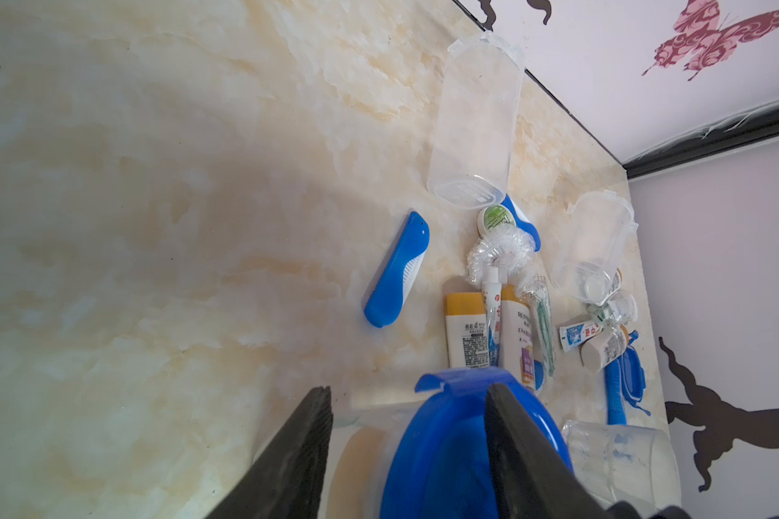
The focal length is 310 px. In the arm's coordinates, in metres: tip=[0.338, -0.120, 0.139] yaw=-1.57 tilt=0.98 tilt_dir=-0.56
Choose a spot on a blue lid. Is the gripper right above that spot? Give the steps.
Blue lid: pixel (437, 454)
Going straight down, the gripper lands at: (404, 404)
Error right in the image ≈ 0.000 m
Error up in the image ≈ -0.009 m
Image right, in the arm's axes = (cos(yaw), sin(yaw)) = (cos(-1.57), sin(-1.57)) = (0.001, -1.000)
Image up, in the arm's axes = (-sin(yaw), cos(yaw)) = (1.000, 0.001)
Move = error right · image right + error up · image up = 0.000 · (0.001, -1.000) + (-0.009) · (1.000, 0.001) = (-0.009, 0.000) m
New position = tip + move = (0.338, -0.120) + (-0.009, 0.000) = (0.329, -0.120) m
Length of the move = √((-0.009)² + 0.000²) = 0.009 m
Lined up (within 0.02 m)? 0.009 < 0.02, so yes
